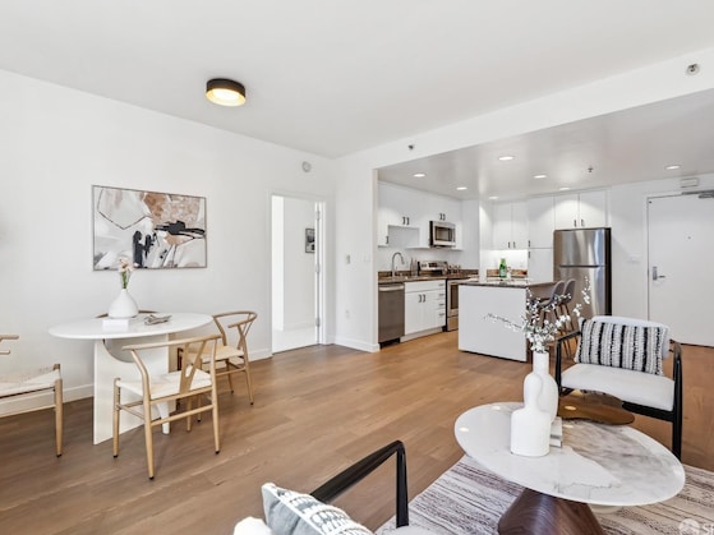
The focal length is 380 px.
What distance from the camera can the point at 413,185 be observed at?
6.20 m

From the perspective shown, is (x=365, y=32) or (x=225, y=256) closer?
(x=365, y=32)

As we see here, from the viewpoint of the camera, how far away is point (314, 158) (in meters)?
5.12

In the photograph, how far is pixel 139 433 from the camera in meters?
2.66

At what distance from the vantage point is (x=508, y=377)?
151 inches

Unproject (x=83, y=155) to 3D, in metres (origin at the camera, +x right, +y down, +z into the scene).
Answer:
(-2.36, -0.97, 3.27)

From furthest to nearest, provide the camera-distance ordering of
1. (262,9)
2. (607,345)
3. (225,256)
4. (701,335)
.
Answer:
1. (701,335)
2. (225,256)
3. (607,345)
4. (262,9)

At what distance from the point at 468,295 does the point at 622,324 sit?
7.04ft

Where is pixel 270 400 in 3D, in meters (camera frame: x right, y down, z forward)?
(-0.74, 1.14, 3.24)

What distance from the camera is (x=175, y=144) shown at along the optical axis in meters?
3.83

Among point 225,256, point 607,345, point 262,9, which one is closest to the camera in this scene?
point 262,9

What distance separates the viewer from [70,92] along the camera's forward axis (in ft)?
10.5

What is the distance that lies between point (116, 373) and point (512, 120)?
3.85 metres

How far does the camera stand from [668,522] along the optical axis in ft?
5.63

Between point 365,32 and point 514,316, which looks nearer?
point 365,32

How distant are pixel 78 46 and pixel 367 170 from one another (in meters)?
3.13

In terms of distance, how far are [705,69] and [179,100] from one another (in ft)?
13.4

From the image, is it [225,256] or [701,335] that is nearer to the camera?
[225,256]

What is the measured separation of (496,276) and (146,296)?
6.42 metres

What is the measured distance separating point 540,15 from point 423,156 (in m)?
2.10

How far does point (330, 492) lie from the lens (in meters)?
0.94

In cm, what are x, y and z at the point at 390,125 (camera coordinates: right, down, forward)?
(35, -151, 405)

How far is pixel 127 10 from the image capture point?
7.26 ft
